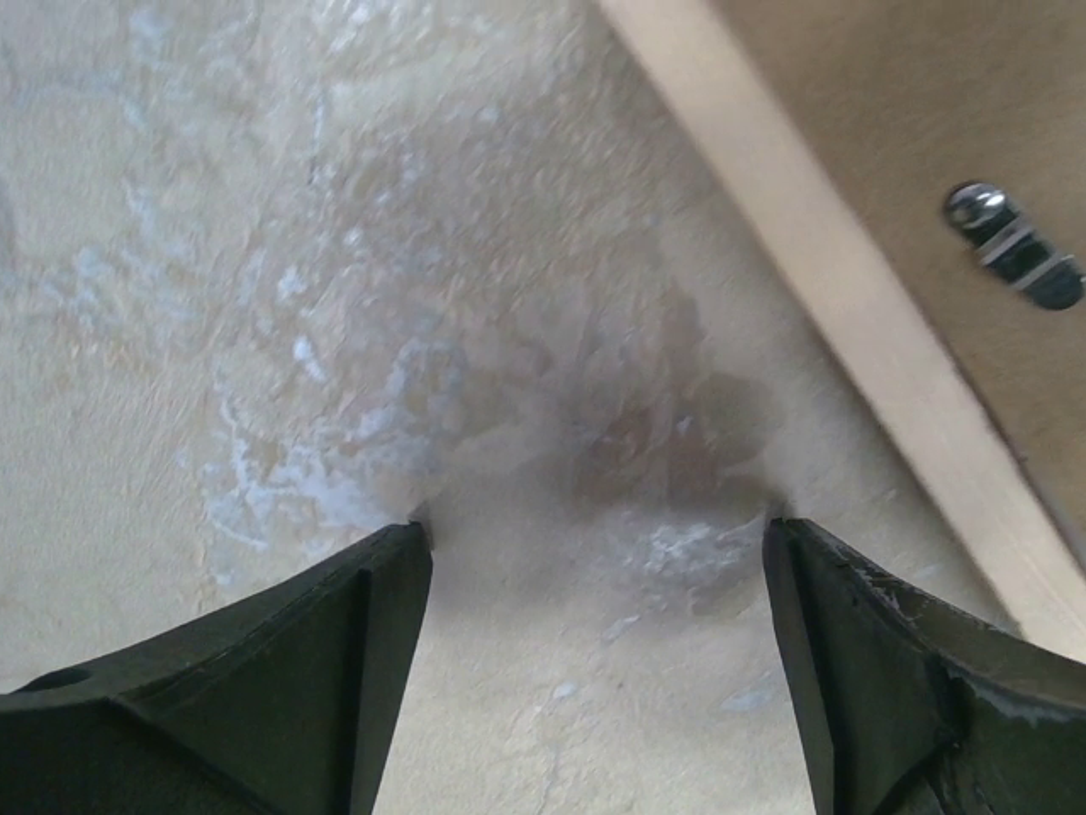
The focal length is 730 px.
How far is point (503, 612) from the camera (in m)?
0.160
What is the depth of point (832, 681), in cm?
11.4
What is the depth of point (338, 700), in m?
0.105
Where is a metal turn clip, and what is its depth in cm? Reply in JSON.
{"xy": [1015, 250], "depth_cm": 12.5}
